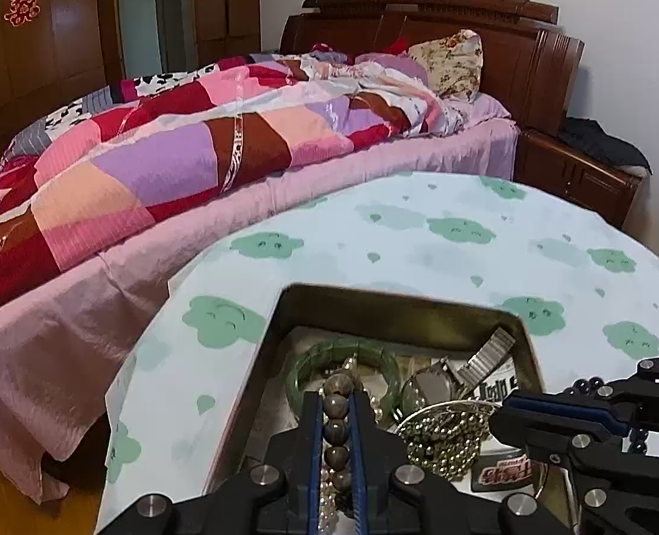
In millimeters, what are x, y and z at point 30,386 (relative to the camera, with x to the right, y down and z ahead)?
(-564, 202, 492)

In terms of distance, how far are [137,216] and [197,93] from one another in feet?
1.671

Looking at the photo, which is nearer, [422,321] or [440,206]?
[422,321]

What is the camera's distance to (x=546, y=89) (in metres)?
1.216

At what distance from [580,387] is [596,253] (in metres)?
0.206

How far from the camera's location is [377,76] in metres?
1.223

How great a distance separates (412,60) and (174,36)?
249.5 centimetres

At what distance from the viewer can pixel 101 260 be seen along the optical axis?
1.882 ft

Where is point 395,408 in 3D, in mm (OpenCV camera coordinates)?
(36, 75, 186)

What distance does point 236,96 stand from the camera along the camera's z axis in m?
0.978

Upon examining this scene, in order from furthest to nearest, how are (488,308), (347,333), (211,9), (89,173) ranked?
(211,9)
(89,173)
(347,333)
(488,308)

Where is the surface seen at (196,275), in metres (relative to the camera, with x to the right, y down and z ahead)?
(-0.109, 0.005, 0.288)

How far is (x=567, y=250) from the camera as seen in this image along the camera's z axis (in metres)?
0.330

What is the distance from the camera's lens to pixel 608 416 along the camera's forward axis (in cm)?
10.0

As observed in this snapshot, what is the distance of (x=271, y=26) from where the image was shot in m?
2.763

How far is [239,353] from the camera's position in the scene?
8.84 inches

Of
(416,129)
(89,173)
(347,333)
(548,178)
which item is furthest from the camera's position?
(548,178)

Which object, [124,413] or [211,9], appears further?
[211,9]

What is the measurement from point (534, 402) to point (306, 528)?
11.4 centimetres

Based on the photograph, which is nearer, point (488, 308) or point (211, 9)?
point (488, 308)

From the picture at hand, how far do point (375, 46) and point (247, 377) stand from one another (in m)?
2.117

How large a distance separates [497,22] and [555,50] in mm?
314

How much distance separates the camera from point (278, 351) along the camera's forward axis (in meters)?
0.222
